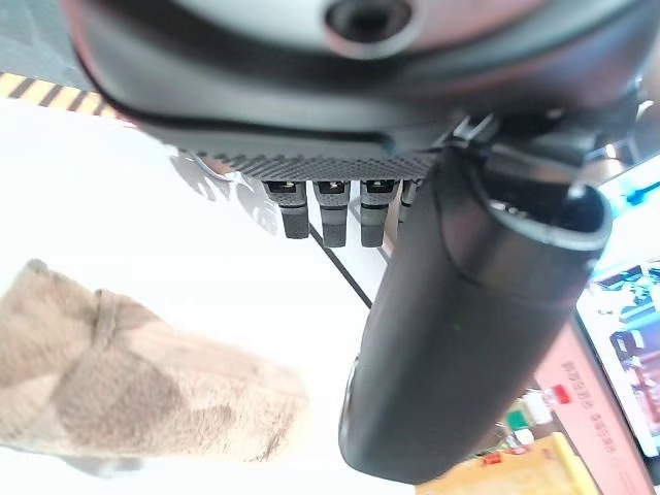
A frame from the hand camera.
the spot at 430,372/the spot at 141,464 farther from lens: spot at 141,464
the spot at 436,294 depth (millimeters): 65
the spot at 395,171 camera distance (millimeters): 80
the spot at 390,407 depth estimate (millimeters): 83
measured depth of the spot at 487,405 (millimeters): 75
the spot at 403,440 depth (from camera) (millimeters): 87
Euclidean distance the spot at 436,294 to the spot at 141,464 (millimeters): 232
